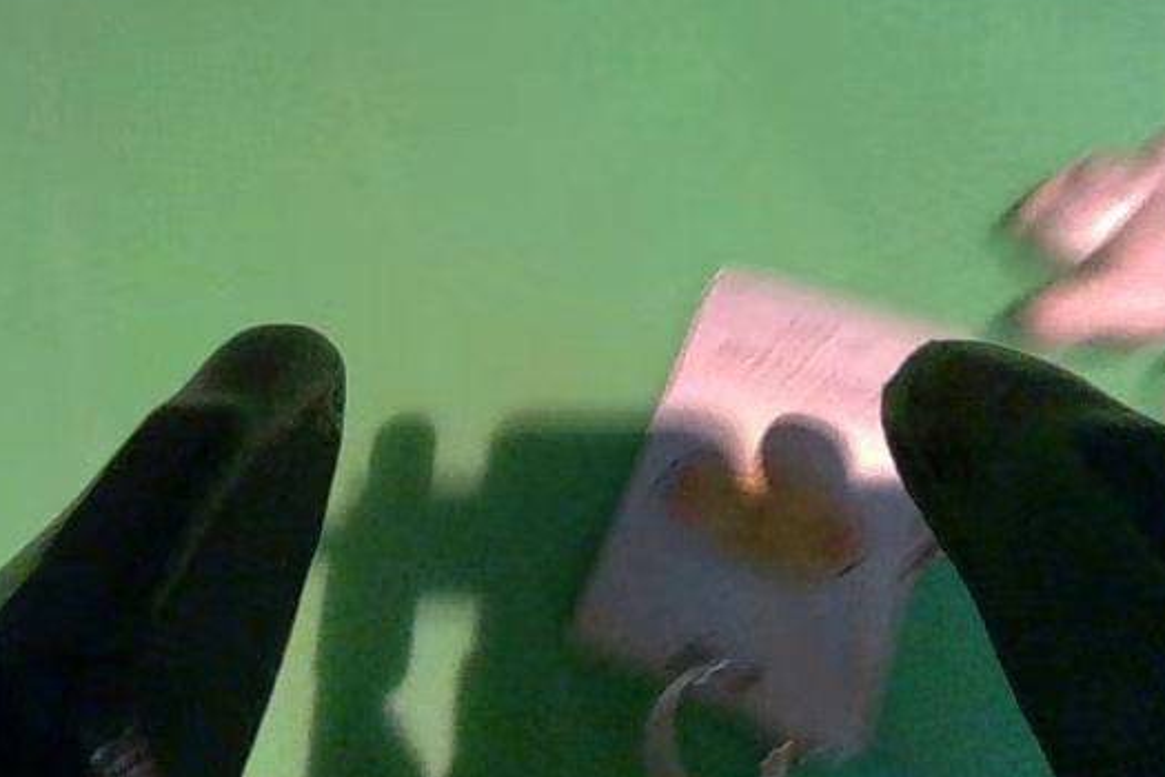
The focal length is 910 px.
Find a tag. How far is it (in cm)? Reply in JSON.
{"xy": [768, 545], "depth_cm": 16.3}
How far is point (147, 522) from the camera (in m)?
0.065
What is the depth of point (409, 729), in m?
0.157
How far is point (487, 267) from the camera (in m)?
0.198
